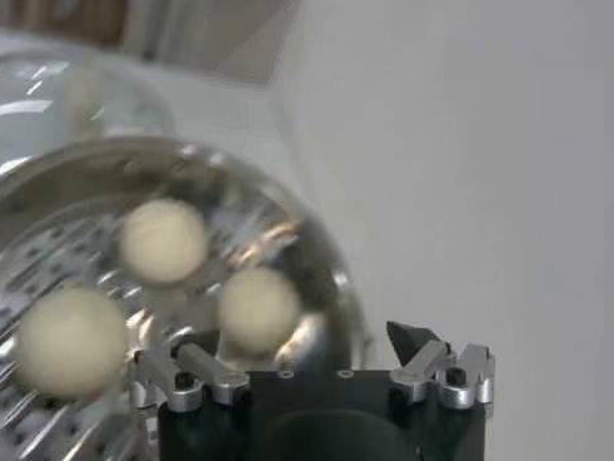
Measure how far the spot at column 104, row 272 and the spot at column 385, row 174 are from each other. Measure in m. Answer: 0.417m
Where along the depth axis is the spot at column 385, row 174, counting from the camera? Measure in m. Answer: 0.616m
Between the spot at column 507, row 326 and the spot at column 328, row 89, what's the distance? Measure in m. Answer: 0.484m
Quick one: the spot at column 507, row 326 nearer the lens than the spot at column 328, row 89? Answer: yep
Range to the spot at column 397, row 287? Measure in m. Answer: 0.589m
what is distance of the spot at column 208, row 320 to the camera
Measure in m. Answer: 0.354m
